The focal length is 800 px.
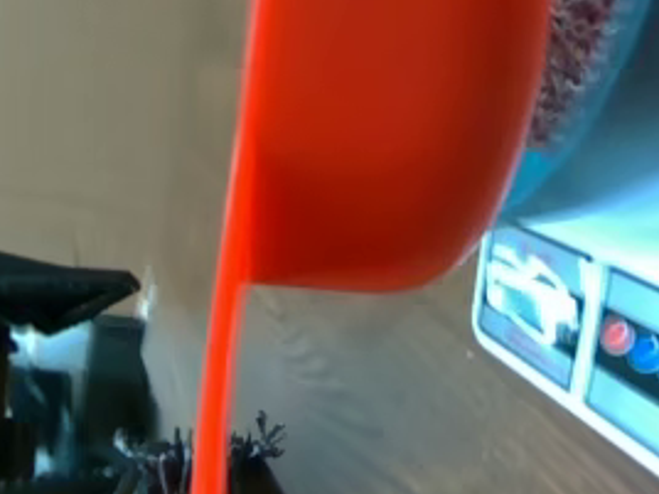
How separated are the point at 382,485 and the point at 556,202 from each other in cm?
28.0

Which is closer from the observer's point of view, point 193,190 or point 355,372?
point 355,372

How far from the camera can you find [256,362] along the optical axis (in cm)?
68.5

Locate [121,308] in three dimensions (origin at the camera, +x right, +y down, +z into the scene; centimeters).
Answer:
(-29.5, 8.7, 111.1)

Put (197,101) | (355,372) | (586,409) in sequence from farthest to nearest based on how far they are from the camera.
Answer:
(197,101)
(355,372)
(586,409)

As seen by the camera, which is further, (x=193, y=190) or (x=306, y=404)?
(x=193, y=190)

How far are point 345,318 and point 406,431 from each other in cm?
10.8

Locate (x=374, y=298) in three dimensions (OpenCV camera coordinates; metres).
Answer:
(0.026, 0.031, 0.511)

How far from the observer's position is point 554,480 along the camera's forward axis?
353mm

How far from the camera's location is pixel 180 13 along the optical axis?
976 millimetres

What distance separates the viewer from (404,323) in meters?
0.477

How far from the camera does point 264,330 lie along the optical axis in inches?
26.85

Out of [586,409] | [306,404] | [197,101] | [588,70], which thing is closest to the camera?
[588,70]

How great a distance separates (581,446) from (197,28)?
0.791m

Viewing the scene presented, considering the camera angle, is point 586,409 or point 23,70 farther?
point 23,70

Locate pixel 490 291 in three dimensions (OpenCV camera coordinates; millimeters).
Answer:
(71, 19, 377)

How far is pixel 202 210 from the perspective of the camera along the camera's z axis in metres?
0.899

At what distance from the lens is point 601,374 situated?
31.2 centimetres

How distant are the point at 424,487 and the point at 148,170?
27.73 inches

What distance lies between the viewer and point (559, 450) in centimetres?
35.2

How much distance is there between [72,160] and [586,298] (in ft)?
2.631

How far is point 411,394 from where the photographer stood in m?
0.460

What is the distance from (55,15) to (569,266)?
0.771m
